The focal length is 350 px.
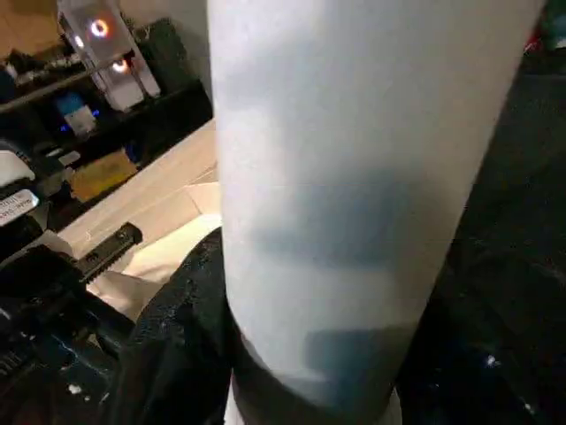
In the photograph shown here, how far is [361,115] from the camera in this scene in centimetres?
4.2

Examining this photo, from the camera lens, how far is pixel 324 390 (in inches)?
2.80

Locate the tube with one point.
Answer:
(354,177)

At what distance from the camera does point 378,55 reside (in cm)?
3.9

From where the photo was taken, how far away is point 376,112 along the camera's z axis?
4.2 centimetres

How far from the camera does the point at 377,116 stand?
4.2 cm
